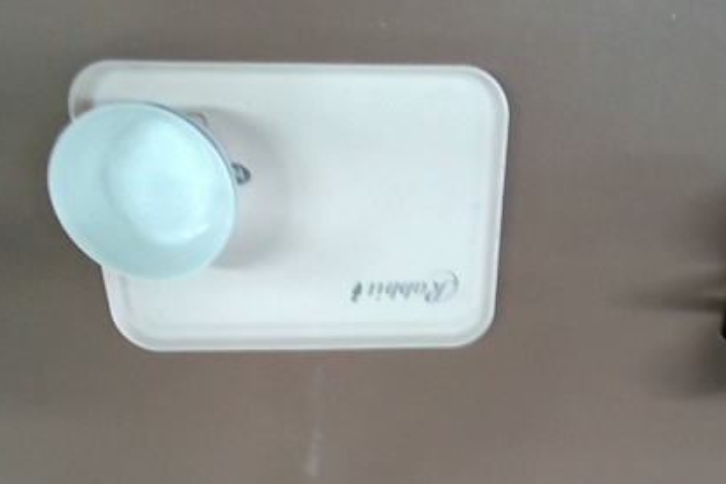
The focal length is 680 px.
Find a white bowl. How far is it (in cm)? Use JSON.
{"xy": [140, 179], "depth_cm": 48.0}
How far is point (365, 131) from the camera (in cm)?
49.1
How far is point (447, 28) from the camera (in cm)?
46.5
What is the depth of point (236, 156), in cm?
49.3
